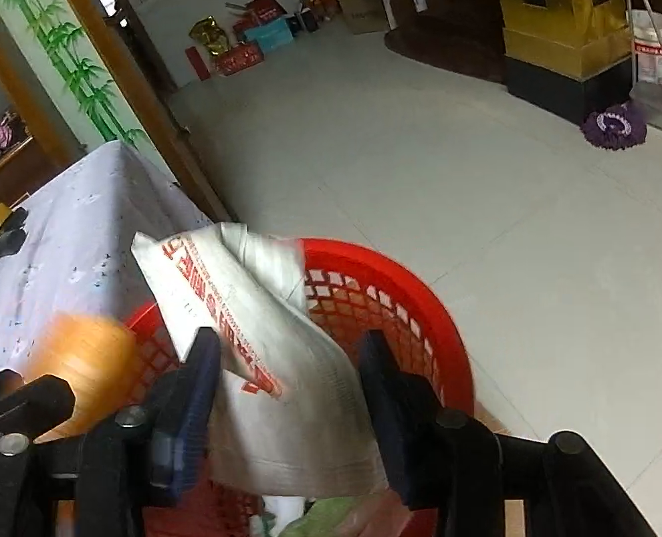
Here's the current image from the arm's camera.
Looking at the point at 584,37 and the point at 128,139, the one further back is the point at 584,37.
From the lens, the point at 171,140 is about 0.971 m away.
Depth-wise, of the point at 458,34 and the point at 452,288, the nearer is the point at 452,288.
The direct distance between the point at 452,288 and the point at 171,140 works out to 0.874 m.
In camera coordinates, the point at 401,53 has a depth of 2.514 m.
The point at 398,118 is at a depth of 1.903 m.
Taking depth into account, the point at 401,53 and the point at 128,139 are 2.153 m apart.
